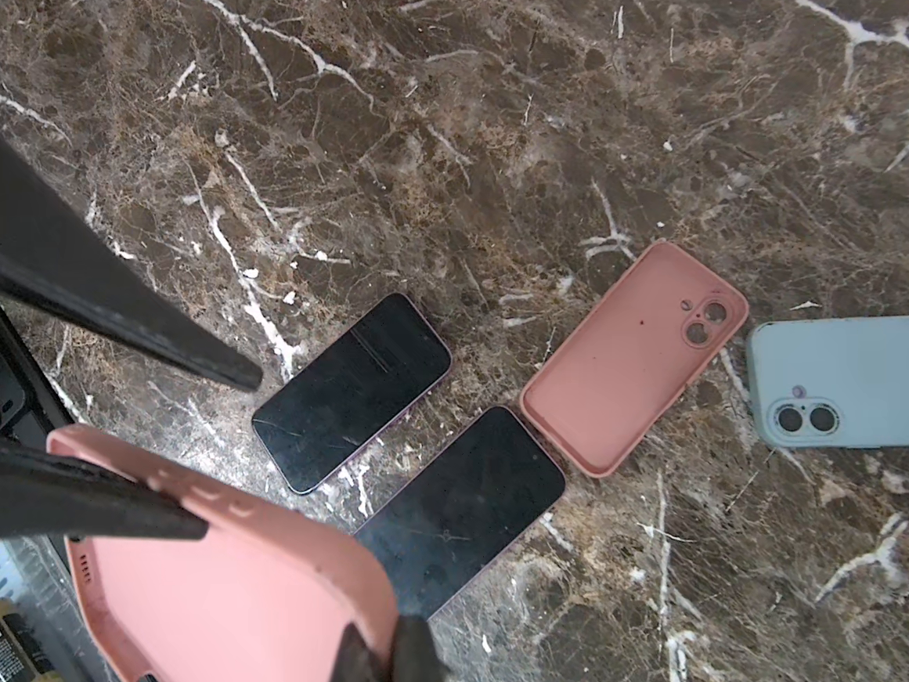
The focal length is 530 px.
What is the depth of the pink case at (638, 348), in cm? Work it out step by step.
Real size ≈ 15.2 cm
Edges: (555, 444), (708, 270)
Apparent size = √((708 − 555)² + (444 − 270)²) = 232 px
Distance from the camera = focal length × real size ÷ apparent size = 530 × 15.2 ÷ 232 = 34.7 cm
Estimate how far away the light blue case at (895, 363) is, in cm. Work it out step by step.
Real size ≈ 7.4 cm
Edges: (894, 316), (899, 444)
Apparent size = √((899 − 894)² + (444 − 316)²) = 128 px
Distance from the camera = focal length × real size ÷ apparent size = 530 × 7.4 ÷ 128 = 30.6 cm
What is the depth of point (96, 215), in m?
0.45
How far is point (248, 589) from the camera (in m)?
0.12
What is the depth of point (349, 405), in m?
0.38
